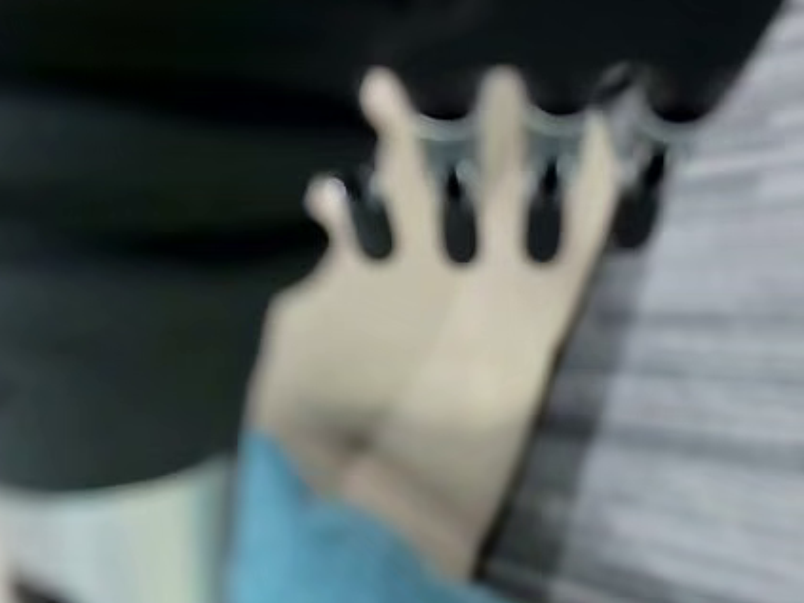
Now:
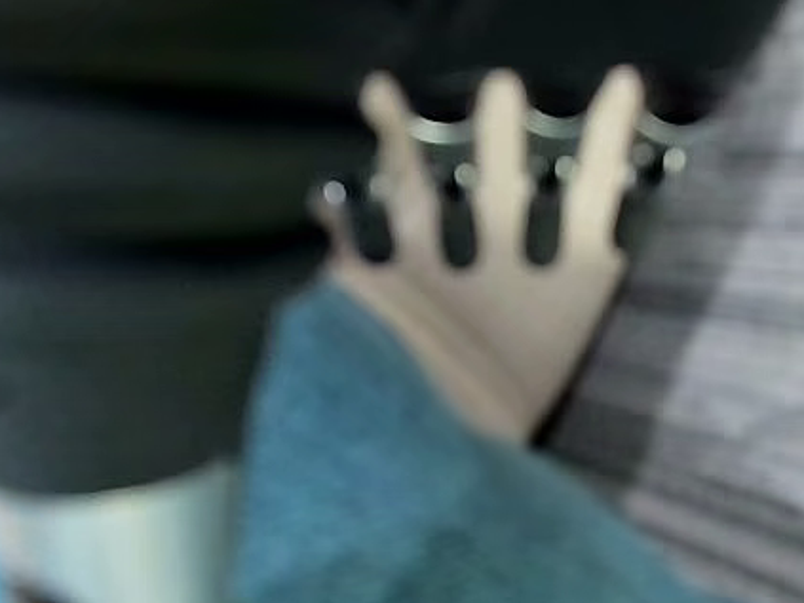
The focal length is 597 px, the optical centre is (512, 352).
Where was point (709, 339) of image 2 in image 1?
[599, 458]
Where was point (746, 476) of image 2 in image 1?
[629, 560]
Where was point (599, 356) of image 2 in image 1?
[523, 474]
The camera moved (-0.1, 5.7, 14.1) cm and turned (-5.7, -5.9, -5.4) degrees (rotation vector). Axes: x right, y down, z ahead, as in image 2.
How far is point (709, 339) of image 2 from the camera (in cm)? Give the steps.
Match in image 1: (599, 458)
Lens distortion: small
With the camera's turn undone = (599, 458) rotated by (5.7, 5.9, 5.4) degrees = (654, 410)
Shift in y = 410 − 339 = 71 px
Pixels from centre = 410 − 352 = 58 px
Depth = (focal length × move down − pixels from centre × move ahead) ÷ shift = (597 × 5.7 − 58 × 14.1) ÷ 71 = (3402.9 − 817.8) ÷ 71 = 2585.1 ÷ 71 = 36.4 cm
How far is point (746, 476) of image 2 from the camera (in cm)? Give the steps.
Match in image 1: (629, 560)
Lens distortion: small
With the camera's turn undone = (629, 560) rotated by (5.7, 5.9, 5.4) degrees = (672, 512)
Shift in x = 672 − 746 = -74 px
Pixels from centre = 672 − 512 = 160 px
Depth = (focal length × move right − pixels from centre × move ahead) ÷ shift = (597 × (-0.1) − 160 × 14.1) ÷ (-74) = (-59.7 − 2256) ÷ (-74) = -2315.7 ÷ (-74) = 31.3 cm
